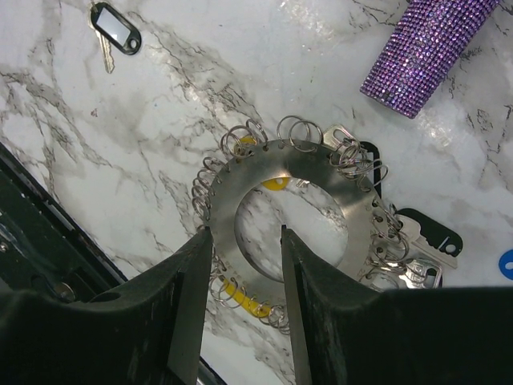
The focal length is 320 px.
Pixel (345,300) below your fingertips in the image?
yes
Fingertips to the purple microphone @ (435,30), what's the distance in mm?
137 millimetres
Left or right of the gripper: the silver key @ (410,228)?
right
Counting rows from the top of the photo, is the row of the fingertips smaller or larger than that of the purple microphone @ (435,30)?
larger
